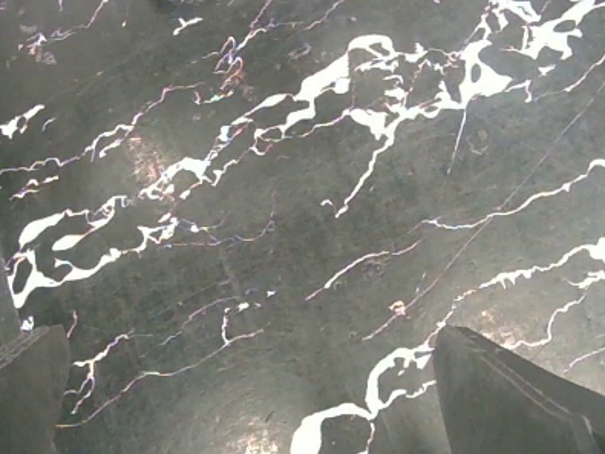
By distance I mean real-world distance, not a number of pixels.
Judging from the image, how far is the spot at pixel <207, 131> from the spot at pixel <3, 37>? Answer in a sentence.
The real-world distance between the spot at pixel <207, 131> and the spot at pixel <3, 37> is approximately 0.146 metres.
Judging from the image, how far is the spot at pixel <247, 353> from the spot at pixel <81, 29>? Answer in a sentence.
The real-world distance between the spot at pixel <247, 353> and the spot at pixel <81, 29> is approximately 0.203 metres.
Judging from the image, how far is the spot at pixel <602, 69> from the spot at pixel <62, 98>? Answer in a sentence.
The real-world distance between the spot at pixel <602, 69> and the spot at pixel <62, 98> is approximately 0.259 metres.
